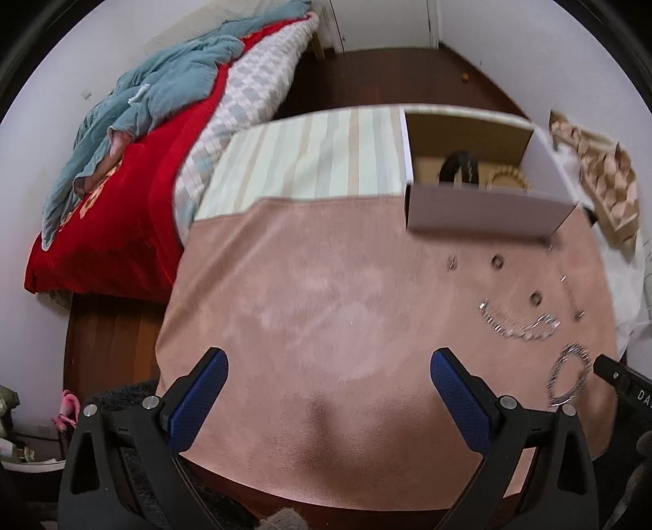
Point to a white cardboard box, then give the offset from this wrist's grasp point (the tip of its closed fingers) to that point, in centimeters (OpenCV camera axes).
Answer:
(481,212), offset (14.4, -9.5, 6.6)

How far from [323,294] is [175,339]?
18.8 cm

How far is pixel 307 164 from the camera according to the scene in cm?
30.3

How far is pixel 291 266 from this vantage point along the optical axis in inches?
10.19

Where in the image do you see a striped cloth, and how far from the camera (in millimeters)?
(310, 159), 306 millimeters

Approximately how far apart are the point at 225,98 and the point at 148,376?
39.10 inches

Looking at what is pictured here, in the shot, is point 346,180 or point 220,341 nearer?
point 220,341

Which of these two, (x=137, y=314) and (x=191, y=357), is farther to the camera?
(x=137, y=314)

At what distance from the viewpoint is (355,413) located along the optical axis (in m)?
0.191

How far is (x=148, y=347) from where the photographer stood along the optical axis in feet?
2.613

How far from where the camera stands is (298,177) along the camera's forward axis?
0.297 metres

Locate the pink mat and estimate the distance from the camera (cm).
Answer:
(326, 294), 24.0 cm

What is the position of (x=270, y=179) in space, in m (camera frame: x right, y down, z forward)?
(-0.079, -0.135, 0.321)

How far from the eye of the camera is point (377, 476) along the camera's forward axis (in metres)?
0.163

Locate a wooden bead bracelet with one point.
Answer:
[509,179]

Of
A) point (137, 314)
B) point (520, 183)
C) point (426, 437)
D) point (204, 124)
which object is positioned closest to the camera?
point (426, 437)

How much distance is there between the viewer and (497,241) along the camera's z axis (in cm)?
21.9

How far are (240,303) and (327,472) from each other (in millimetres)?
191

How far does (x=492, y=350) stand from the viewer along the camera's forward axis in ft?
0.602

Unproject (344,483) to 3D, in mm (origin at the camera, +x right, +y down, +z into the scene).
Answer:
(14, 182, 165)

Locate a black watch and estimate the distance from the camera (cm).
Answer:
(459, 167), 18.2 cm

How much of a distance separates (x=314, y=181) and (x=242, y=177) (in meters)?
0.122
